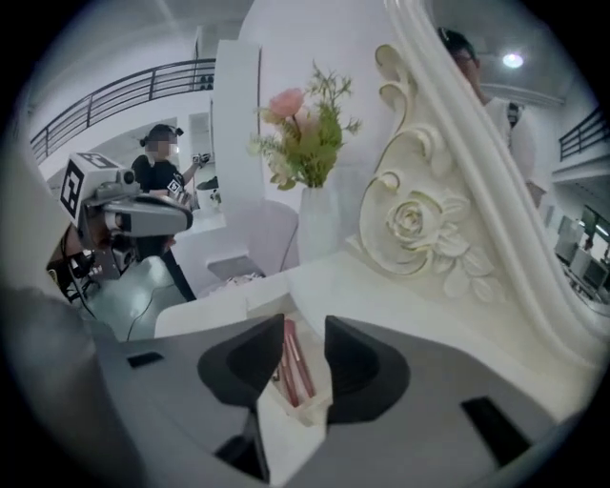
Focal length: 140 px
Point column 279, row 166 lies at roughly 186 millimeters from the camera.
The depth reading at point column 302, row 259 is 288 millimeters.
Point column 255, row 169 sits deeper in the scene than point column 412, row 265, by 563 millimeters.
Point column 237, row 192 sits 720 millimeters from the camera.
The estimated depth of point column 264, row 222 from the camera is 712 millimeters.
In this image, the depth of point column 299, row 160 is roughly 196 millimeters.
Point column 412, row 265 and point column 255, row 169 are 828 millimeters apart.
